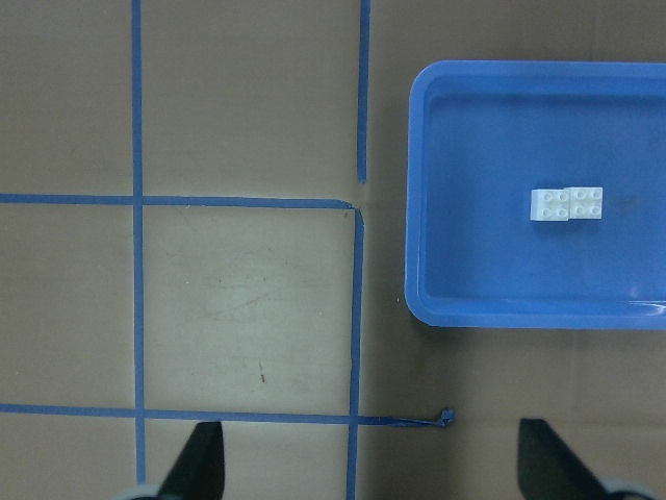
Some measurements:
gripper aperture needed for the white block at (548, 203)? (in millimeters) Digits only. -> 36
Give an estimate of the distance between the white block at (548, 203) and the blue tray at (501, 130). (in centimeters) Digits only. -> 9.0
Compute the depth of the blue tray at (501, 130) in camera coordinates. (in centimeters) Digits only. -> 50.5
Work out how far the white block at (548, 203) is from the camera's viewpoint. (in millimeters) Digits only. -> 492
